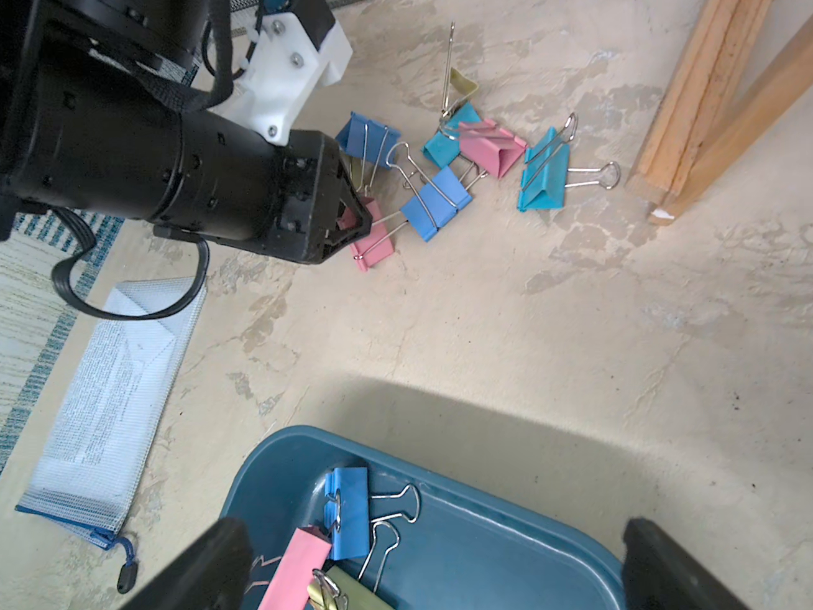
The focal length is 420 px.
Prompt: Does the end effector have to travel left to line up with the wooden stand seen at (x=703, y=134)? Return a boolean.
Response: False

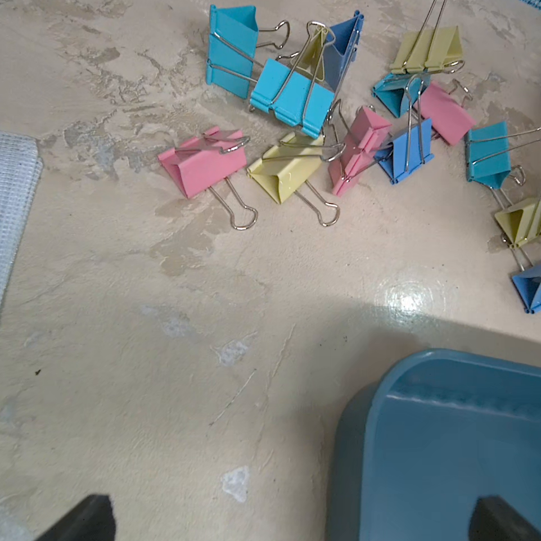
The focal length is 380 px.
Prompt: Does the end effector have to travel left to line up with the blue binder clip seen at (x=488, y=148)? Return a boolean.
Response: False

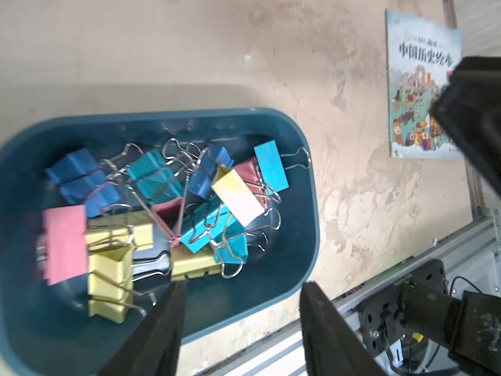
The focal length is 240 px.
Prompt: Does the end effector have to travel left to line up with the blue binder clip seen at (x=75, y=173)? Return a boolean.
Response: True

